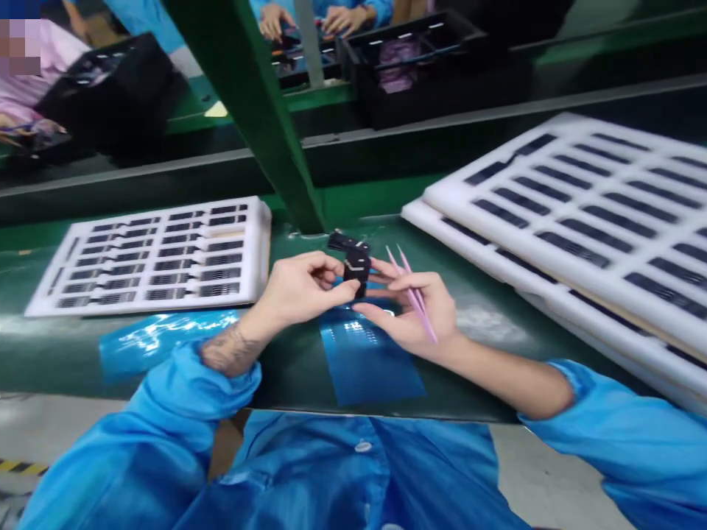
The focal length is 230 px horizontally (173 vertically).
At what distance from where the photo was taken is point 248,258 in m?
0.341

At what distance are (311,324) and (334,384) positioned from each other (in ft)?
0.349

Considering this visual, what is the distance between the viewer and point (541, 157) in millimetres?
357

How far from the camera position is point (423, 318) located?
0.774ft

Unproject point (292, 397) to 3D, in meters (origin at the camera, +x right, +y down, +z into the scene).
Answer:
(-0.086, 0.243, 0.309)

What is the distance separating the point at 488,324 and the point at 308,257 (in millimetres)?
273

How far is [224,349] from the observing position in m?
0.227

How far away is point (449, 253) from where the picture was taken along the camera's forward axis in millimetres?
405

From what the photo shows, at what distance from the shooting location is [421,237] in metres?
0.412

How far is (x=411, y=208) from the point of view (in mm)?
369

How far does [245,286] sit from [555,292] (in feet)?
1.269

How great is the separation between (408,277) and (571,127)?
0.391 metres

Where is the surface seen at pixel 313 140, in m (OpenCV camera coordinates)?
(-0.100, -0.404, 0.561)

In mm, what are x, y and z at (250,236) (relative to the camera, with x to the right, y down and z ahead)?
(-172, -63, 361)

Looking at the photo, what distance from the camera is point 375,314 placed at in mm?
243

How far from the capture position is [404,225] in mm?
420
